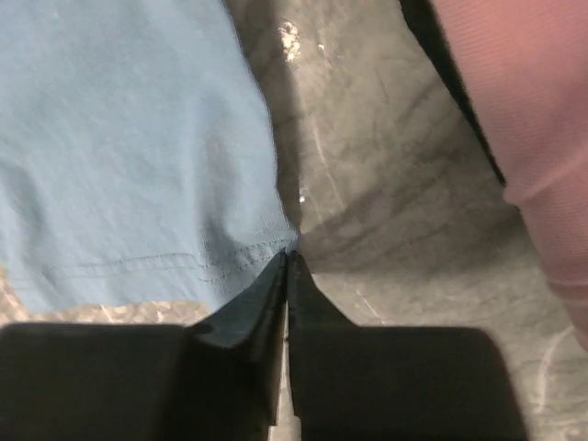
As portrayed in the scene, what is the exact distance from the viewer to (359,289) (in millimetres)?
149

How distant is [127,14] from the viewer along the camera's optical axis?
11.5 centimetres

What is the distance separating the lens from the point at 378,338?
0.109 feet

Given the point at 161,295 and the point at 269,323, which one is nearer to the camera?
the point at 269,323

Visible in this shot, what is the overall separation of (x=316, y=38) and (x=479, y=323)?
0.121m

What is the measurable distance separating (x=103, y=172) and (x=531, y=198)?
6.06 inches

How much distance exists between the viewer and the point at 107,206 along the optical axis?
0.529 feet

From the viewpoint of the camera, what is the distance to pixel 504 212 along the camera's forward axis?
0.118 meters

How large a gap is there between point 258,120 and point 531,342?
0.439 ft

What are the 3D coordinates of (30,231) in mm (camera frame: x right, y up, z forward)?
(-136, -7, 180)

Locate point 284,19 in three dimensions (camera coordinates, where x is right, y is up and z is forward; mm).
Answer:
(-5, 60, 108)

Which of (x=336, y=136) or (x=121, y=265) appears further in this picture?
(x=121, y=265)

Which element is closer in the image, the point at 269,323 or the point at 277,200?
the point at 269,323

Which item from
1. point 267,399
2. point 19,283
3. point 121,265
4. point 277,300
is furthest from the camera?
point 19,283

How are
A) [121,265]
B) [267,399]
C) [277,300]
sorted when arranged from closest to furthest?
[267,399]
[277,300]
[121,265]

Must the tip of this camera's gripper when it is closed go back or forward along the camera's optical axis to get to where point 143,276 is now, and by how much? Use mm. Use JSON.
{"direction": "forward", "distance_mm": 28}

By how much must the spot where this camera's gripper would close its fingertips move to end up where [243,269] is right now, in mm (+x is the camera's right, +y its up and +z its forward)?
(-20, -4, 8)

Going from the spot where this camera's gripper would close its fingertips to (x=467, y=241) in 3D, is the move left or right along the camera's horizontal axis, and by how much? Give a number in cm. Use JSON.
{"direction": "right", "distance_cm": 6.4}

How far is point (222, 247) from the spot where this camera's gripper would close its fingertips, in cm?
2.9

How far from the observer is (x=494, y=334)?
0.142 m

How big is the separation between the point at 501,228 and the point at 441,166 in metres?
0.030

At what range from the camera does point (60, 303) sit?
0.661ft

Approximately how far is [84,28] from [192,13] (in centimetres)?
4.2

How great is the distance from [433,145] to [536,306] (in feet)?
0.242

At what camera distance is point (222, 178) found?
138mm

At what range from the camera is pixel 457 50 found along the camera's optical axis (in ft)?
0.202

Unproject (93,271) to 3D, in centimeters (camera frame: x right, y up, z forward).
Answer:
(-10.6, -2.7, 18.3)
